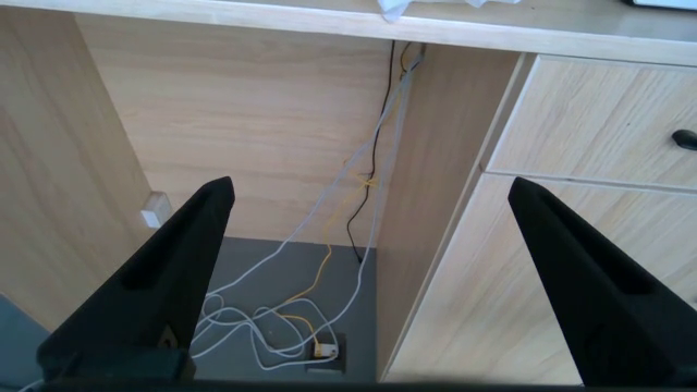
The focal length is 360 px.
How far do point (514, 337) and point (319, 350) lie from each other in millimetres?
570

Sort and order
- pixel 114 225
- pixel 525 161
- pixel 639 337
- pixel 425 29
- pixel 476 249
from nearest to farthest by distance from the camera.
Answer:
pixel 639 337 < pixel 425 29 < pixel 525 161 < pixel 476 249 < pixel 114 225

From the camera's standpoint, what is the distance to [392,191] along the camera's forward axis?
3.229 ft

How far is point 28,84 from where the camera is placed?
0.692m

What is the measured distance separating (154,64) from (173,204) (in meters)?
0.483

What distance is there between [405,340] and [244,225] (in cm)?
73.1

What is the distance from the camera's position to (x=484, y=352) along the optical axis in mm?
706

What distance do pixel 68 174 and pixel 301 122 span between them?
0.523m

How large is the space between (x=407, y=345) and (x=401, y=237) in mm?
219

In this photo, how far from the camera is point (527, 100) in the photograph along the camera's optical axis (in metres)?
0.311

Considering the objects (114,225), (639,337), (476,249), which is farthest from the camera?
(114,225)

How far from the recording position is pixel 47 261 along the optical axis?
2.504 feet

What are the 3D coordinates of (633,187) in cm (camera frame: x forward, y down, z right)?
(37.5, -1.7, 29.0)

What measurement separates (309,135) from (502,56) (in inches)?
25.76

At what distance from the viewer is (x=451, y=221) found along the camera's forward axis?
18.32 inches

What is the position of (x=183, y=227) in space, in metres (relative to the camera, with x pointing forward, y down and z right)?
(0.101, 0.006, -0.045)

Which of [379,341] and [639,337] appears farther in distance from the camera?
[379,341]

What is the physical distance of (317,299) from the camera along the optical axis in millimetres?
1137

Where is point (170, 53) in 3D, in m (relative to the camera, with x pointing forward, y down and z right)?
(0.818, -0.336, -0.397)

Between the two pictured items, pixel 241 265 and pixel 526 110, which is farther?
pixel 241 265

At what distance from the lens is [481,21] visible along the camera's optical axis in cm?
26.8

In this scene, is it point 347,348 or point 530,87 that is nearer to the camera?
point 530,87

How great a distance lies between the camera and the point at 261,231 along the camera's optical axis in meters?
1.251
